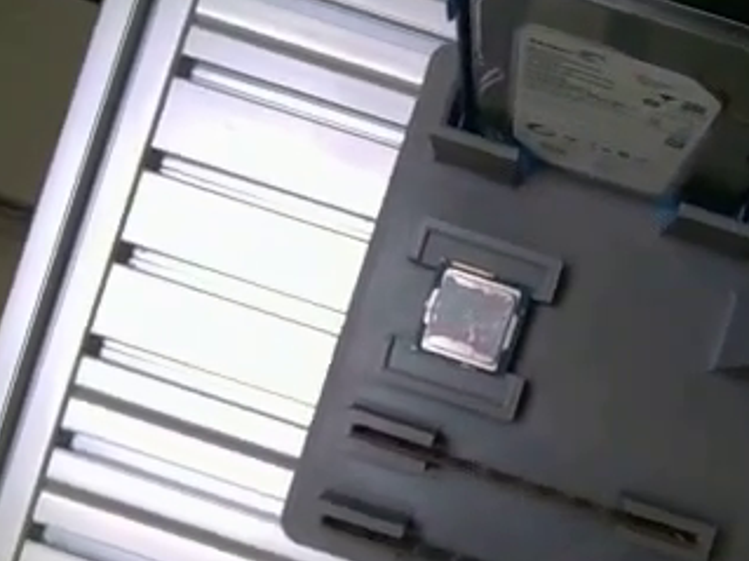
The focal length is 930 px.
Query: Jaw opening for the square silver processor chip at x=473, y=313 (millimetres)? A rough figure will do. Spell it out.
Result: Thirty-six millimetres
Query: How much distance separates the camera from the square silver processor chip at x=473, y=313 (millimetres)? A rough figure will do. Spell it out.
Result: Three hundred fifty-one millimetres
